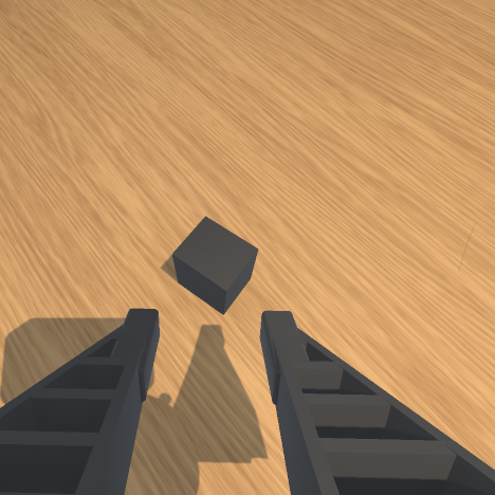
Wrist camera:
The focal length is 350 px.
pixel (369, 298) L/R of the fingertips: right
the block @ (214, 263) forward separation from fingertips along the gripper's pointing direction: 2 inches
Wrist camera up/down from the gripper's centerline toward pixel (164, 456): down
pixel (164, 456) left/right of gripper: left
